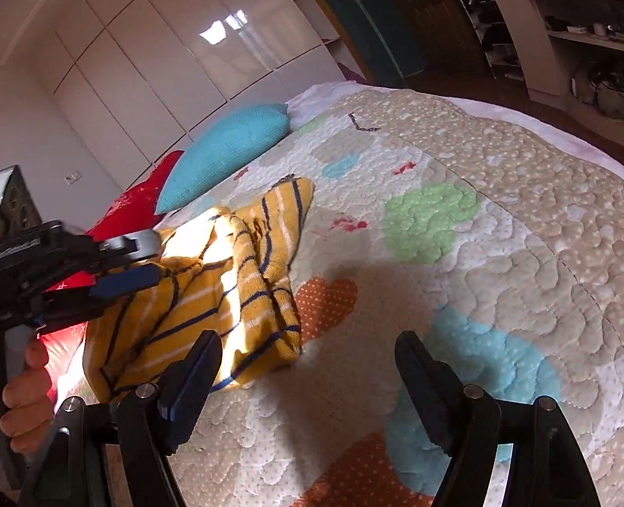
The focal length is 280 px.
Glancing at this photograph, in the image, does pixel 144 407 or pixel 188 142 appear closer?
pixel 144 407

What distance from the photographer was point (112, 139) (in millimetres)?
1862

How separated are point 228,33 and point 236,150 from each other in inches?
68.18

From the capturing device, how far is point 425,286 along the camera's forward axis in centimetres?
16.2

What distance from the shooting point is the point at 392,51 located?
2444mm

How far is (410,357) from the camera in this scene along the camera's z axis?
0.09m

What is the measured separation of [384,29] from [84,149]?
128.02 inches

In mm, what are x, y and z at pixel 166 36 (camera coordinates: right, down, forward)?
(-1107, -1679, 1469)

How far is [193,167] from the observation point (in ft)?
2.16

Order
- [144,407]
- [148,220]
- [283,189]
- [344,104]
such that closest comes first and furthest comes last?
1. [144,407]
2. [283,189]
3. [344,104]
4. [148,220]

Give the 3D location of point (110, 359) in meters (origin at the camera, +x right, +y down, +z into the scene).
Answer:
(-0.197, 0.103, 0.209)

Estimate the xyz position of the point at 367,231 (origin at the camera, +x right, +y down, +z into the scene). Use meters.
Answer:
(0.046, -0.019, 0.231)

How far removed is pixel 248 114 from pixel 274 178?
287 millimetres

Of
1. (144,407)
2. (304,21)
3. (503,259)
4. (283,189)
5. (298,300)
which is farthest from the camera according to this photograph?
(304,21)

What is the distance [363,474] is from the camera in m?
0.10

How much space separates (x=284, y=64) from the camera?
69.81 inches

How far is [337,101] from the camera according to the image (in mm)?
729

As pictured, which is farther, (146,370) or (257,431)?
(146,370)

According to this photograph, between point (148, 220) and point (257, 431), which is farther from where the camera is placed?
point (148, 220)

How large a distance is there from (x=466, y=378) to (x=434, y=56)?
3.12 m

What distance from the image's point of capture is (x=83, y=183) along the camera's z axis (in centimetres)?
169.4

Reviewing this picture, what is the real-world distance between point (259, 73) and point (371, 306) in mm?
2176

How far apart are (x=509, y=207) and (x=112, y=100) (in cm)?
267.1
